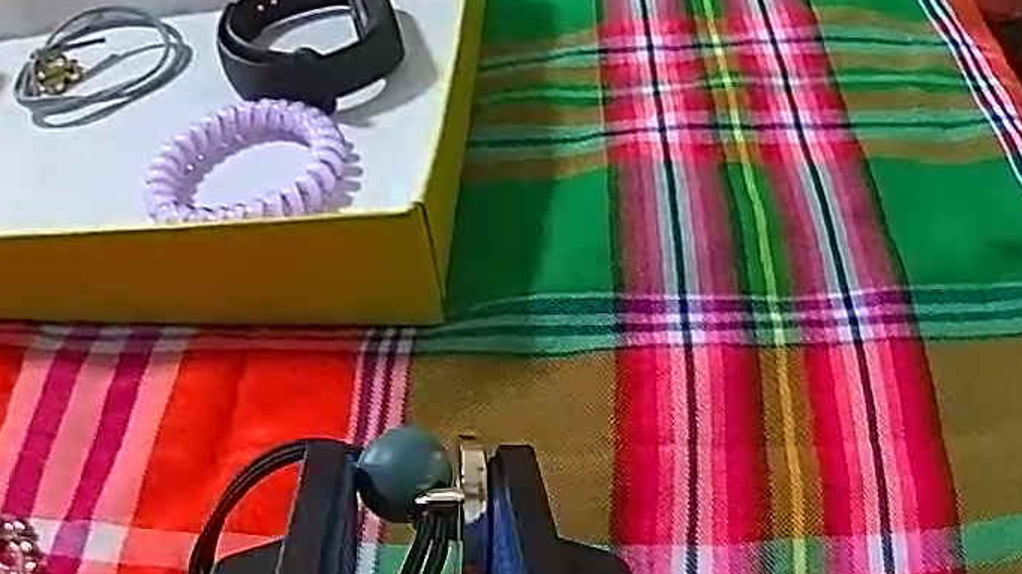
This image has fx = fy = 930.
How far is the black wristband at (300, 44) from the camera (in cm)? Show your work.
Actual size ~ 5.2 cm
Opposite edges: (224, 70), (395, 13)
Size in the image = sqrt((395 - 224)**2 + (70 - 13)**2) = 180 px
Distance from the camera = focal length * actual size / size in the image = 930 * 5.2 / 180 = 26.9 cm
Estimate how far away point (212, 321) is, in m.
0.208
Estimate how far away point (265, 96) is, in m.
0.260
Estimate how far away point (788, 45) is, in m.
0.250
